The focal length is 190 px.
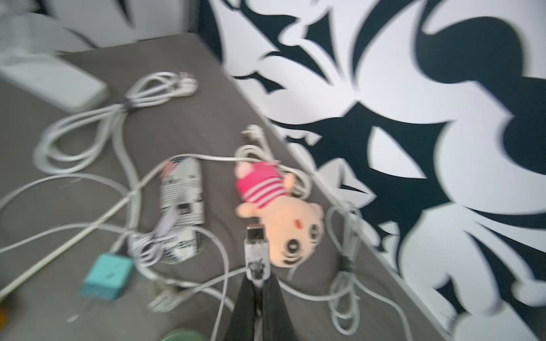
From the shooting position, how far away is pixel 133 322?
0.25 metres

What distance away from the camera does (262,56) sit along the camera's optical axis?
17.98 inches

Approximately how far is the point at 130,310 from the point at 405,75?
50.2 cm

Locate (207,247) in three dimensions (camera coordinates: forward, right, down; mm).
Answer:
(313, -91, 115)

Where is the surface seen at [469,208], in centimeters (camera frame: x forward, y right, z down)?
(31.4, 34.1, 5.5)

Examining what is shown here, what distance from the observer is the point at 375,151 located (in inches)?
14.80

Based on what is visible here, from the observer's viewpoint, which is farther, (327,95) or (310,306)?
(327,95)

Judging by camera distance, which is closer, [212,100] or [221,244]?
[221,244]

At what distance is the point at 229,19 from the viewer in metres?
0.47

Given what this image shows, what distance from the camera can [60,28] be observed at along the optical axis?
0.37 metres

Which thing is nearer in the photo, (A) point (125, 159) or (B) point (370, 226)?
(A) point (125, 159)

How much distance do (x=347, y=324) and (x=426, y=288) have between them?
237mm

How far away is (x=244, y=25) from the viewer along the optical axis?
1.475 ft

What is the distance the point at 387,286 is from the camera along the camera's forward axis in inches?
15.67

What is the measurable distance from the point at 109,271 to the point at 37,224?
0.395 ft

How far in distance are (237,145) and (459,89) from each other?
0.36m

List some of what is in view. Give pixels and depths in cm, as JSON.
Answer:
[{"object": "USB plug", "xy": [255, 245], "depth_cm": 7.6}, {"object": "plush toy", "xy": [256, 186], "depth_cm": 32.2}]

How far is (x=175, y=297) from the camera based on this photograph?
251mm
